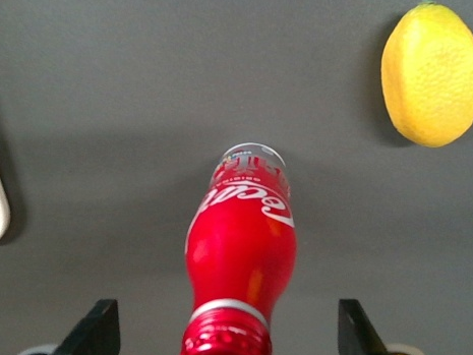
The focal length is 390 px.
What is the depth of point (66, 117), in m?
0.270
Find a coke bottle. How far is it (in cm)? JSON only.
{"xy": [236, 274], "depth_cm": 13.6}
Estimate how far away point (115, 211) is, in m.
0.289
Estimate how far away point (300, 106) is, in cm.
26.4
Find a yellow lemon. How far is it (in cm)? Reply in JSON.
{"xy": [430, 73], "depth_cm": 21.5}
